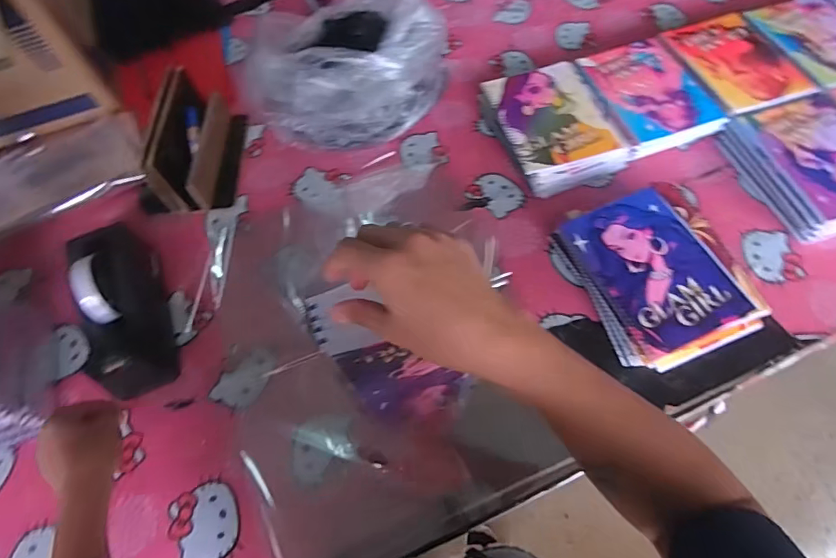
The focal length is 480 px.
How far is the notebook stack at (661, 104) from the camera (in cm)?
76.1
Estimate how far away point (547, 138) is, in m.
0.725
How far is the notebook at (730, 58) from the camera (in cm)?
77.3
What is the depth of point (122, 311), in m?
0.555
